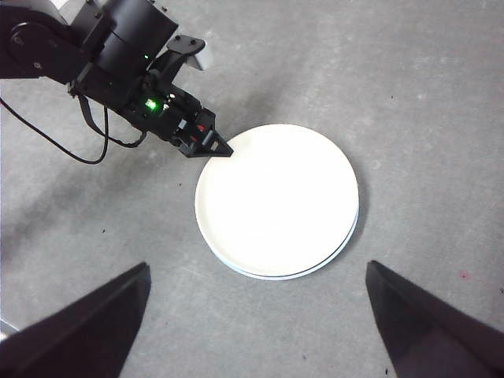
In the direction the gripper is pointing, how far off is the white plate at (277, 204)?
31.4 centimeters
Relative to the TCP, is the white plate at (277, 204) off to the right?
yes
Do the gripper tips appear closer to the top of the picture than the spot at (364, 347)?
yes
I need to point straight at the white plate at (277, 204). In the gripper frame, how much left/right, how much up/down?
right by 2.5 centimeters; down by 11.3 centimeters
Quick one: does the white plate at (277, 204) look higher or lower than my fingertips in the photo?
higher
